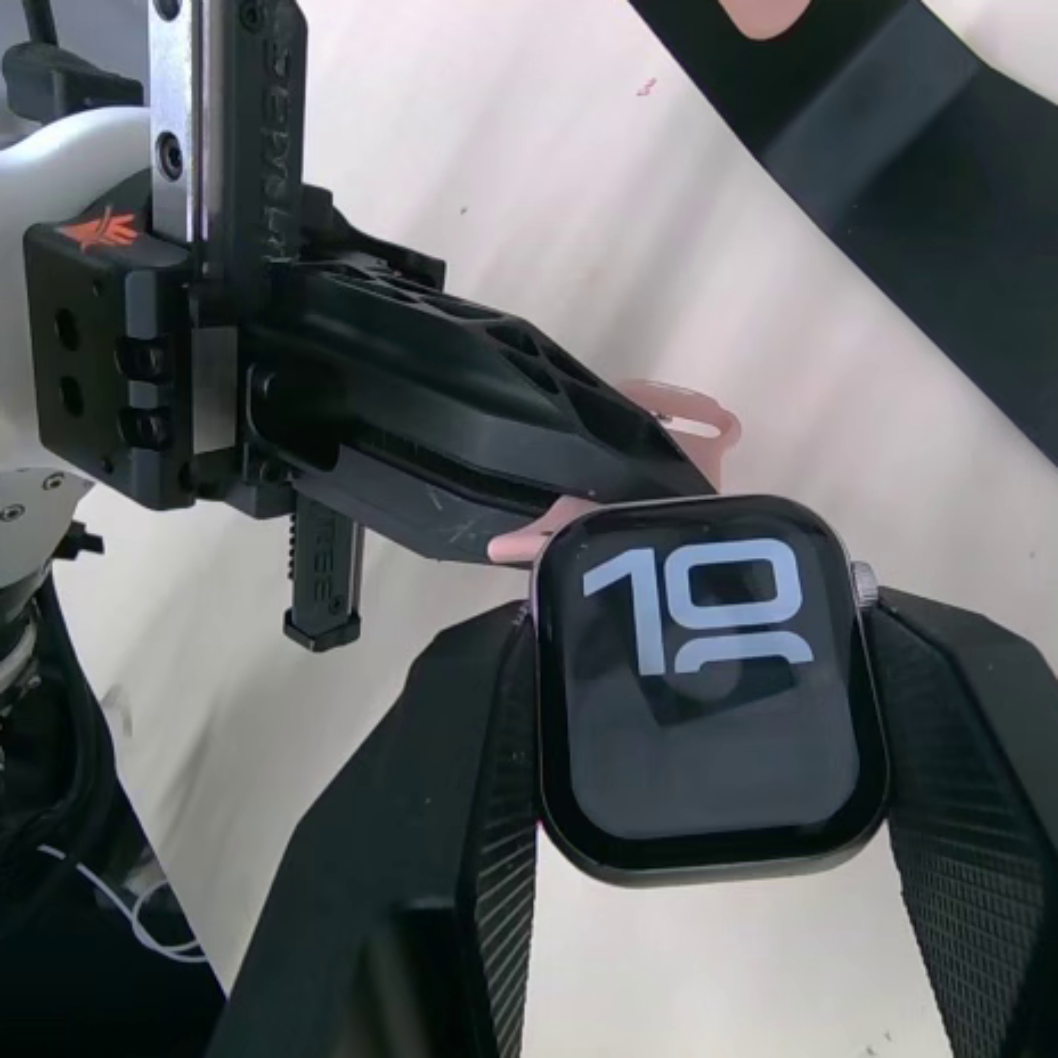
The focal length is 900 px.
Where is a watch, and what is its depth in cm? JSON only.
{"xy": [707, 678], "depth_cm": 9.1}
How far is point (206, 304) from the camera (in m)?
0.132
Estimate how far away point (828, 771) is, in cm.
8.8
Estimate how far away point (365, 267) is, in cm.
13.9
